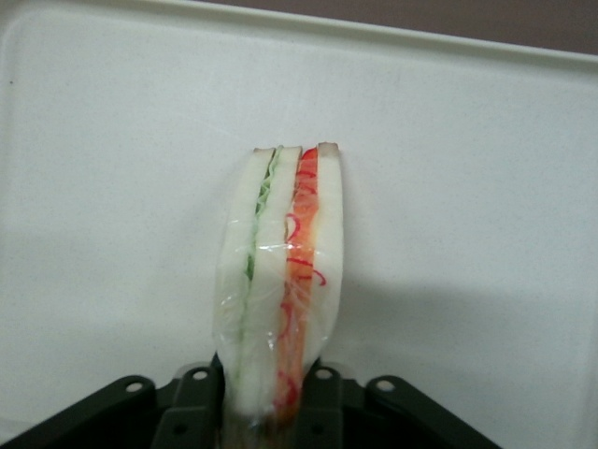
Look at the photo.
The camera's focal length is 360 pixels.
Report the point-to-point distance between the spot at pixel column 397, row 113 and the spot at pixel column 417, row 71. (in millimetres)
25 millimetres
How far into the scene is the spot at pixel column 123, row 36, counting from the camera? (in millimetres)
201 millimetres
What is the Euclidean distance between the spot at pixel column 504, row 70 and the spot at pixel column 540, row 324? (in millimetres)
141 millimetres
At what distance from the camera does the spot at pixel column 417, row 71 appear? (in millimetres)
197 millimetres
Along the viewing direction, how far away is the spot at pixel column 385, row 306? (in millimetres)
203 millimetres
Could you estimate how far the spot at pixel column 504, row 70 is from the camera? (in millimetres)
196 millimetres
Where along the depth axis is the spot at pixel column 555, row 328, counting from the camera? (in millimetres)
201 millimetres
